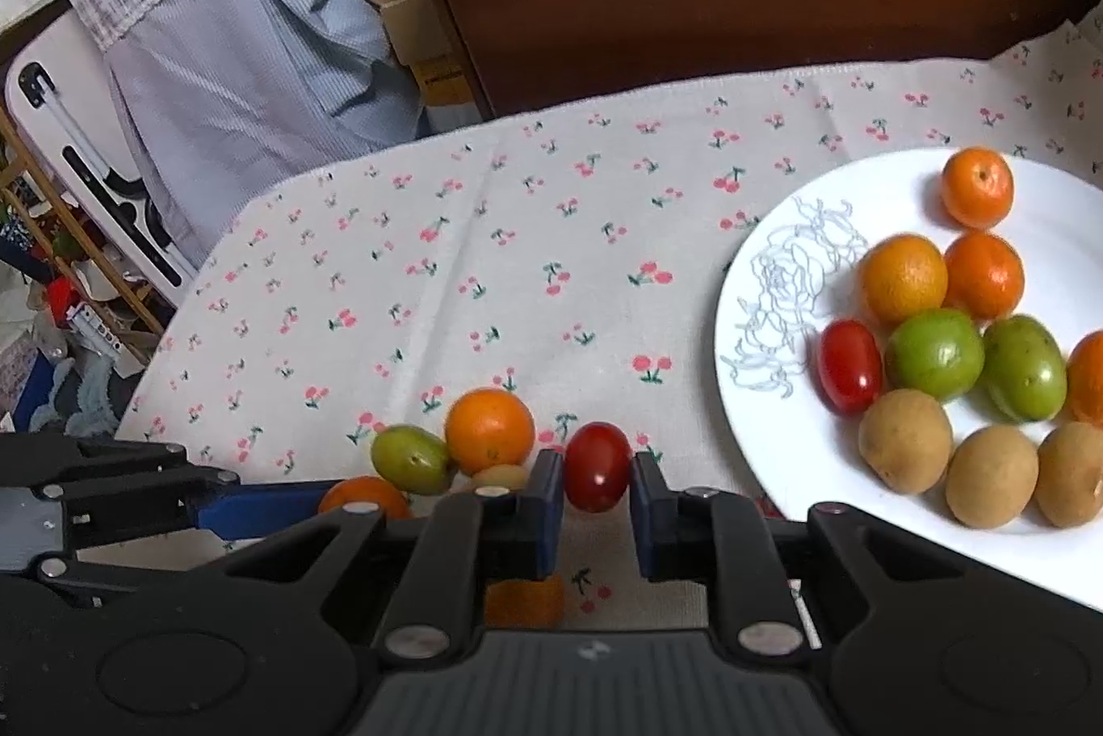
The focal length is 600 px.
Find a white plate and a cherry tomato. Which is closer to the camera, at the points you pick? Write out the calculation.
White plate: pixel (1096, 267), depth ≈ 18.0 cm
Cherry tomato: pixel (598, 456), depth ≈ 14.0 cm
Compare the depths: 14.0 < 18.0
Answer: cherry tomato
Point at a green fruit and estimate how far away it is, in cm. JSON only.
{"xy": [934, 351], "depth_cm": 15.7}
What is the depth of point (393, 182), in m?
0.357
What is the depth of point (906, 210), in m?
0.226
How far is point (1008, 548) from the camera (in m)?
0.130
